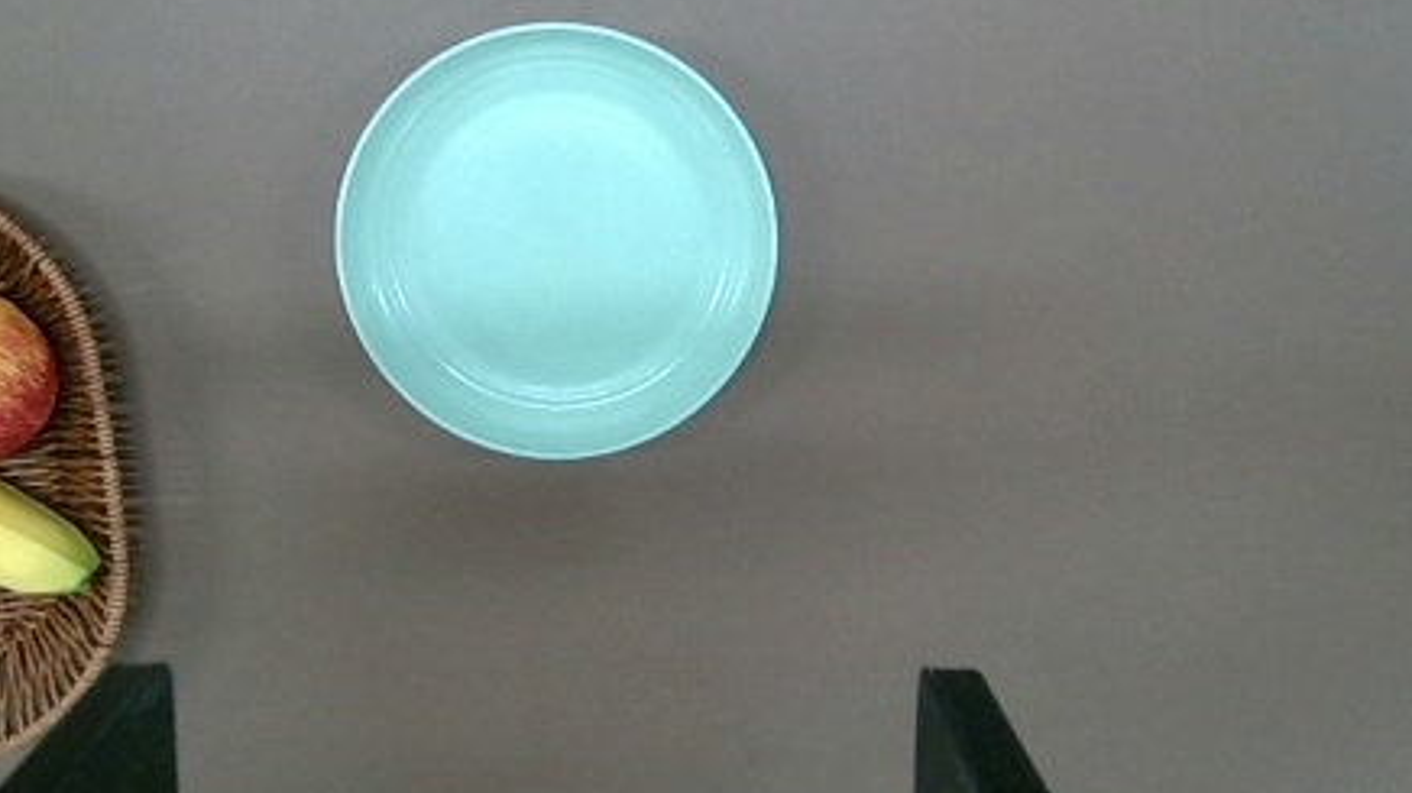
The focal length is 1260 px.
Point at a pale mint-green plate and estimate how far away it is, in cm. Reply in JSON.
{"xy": [558, 215], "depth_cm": 58.0}
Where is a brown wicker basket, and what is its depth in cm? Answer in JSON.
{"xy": [4, 661], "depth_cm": 59.2}
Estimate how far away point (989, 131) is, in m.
0.586
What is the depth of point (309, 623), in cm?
60.7
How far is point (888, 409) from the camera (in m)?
0.601
